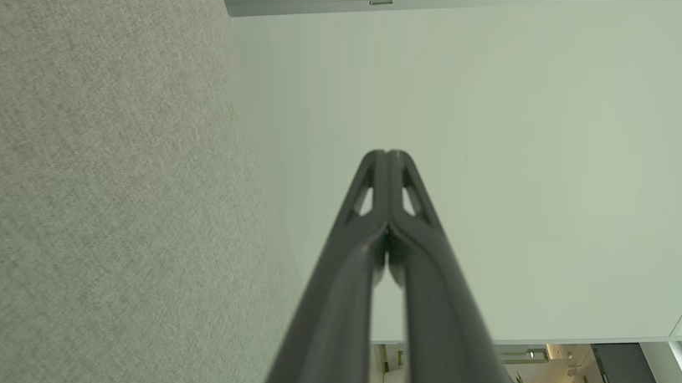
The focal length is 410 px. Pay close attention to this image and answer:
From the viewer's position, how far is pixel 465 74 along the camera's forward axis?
65.5cm

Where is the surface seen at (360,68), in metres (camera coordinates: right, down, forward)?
(0.033, -0.209, 0.670)

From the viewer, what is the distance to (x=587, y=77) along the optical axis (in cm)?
62.9

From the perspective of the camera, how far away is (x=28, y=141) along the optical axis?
0.526ft

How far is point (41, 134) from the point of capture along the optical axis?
16.5 centimetres

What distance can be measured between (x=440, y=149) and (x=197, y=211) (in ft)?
1.854

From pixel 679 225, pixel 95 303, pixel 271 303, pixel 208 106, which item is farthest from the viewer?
pixel 679 225

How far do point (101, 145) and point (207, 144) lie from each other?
4.00 inches

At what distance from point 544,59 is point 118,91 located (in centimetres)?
62.9

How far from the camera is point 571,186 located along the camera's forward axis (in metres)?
0.784

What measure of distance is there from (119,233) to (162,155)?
5.3 centimetres

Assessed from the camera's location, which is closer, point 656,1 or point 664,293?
point 656,1

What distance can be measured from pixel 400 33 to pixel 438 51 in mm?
70

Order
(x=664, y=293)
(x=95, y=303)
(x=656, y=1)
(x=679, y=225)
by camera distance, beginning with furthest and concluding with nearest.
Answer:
(x=664, y=293) → (x=679, y=225) → (x=656, y=1) → (x=95, y=303)

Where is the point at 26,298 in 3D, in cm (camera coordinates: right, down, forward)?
(-11.9, 4.0, 16.5)

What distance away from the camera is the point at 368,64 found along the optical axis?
2.179ft

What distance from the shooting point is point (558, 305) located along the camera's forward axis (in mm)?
1031

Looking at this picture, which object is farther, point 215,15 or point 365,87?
point 365,87

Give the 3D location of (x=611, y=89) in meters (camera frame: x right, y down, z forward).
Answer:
(0.460, -0.171, 0.637)

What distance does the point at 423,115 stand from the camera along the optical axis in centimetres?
71.6

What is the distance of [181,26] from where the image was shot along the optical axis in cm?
26.0

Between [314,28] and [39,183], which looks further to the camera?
[314,28]

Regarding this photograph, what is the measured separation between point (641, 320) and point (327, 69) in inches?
40.55
